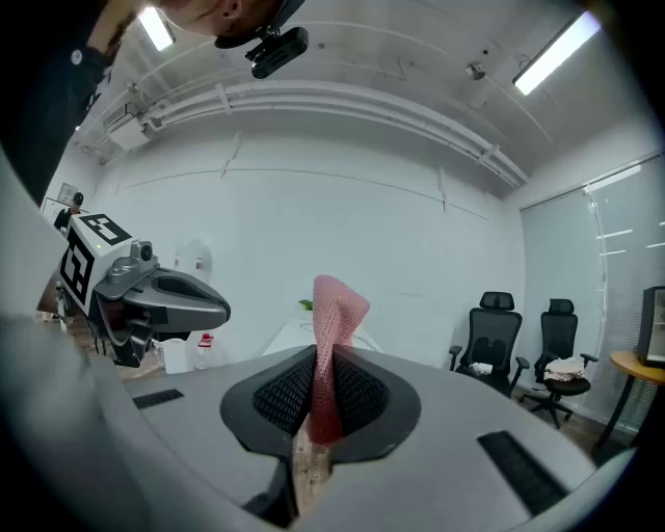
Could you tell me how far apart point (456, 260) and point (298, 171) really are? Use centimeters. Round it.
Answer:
Best guess: 195 cm.
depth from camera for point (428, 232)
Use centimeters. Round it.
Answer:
Estimated at 148 cm.
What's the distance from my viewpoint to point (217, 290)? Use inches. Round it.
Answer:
I'd say 51 in.
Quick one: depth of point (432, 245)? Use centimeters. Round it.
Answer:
I'd say 147 cm.
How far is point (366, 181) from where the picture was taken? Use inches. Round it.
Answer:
The camera is 58 in from point (366, 181).
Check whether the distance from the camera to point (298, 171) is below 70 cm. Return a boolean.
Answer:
false
